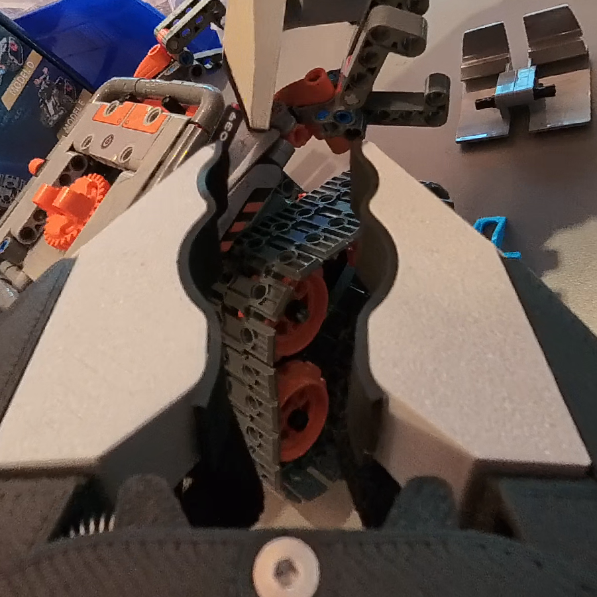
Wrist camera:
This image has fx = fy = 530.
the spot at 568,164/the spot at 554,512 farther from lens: The spot at 568,164
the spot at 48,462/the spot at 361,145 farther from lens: The spot at 361,145
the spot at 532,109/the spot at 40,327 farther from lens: The spot at 532,109
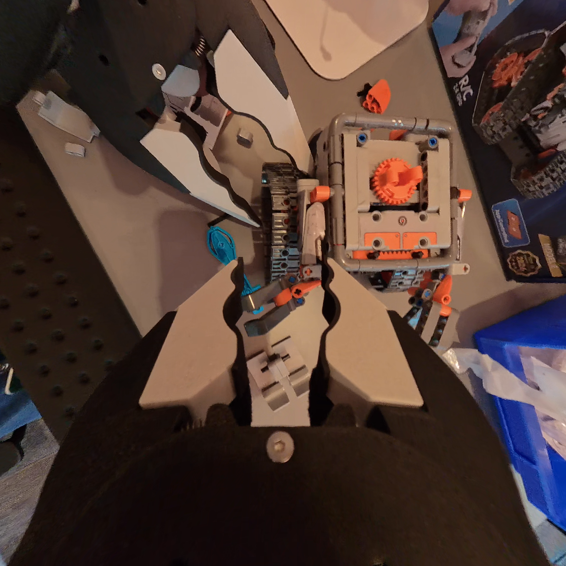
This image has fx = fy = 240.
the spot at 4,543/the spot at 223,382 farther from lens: The spot at 4,543
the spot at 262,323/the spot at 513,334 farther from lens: The spot at 513,334
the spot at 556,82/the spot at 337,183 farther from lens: The spot at 556,82
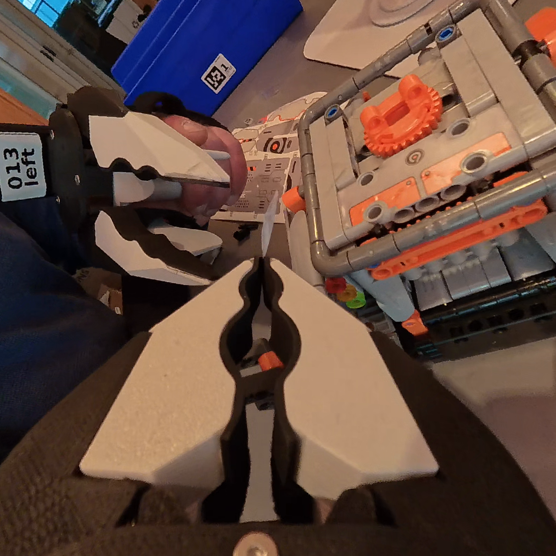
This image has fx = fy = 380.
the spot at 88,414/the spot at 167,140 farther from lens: The spot at 167,140
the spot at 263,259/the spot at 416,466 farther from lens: The spot at 263,259
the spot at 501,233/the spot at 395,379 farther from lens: The spot at 501,233
